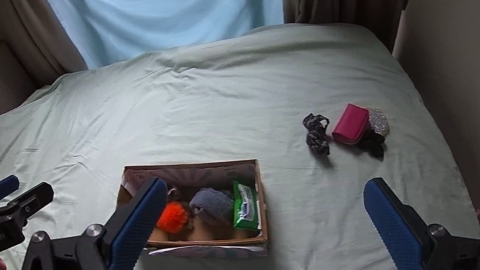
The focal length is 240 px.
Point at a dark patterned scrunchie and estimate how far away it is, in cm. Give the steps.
Pixel: (316, 134)
Edge pixels: (315, 114), (316, 155)
Size in the image = √((316 - 315)² + (155 - 114)²) = 41 px
Physical size ≈ 10.1 cm
Distance from the camera = focal length × physical size / size in the image = 240 × 10.1 / 41 = 59.1 cm
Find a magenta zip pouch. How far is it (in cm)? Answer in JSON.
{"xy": [350, 126], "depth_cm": 54.6}
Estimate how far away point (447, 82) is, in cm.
65.7
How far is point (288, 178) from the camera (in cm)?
52.5
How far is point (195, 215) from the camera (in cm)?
47.7
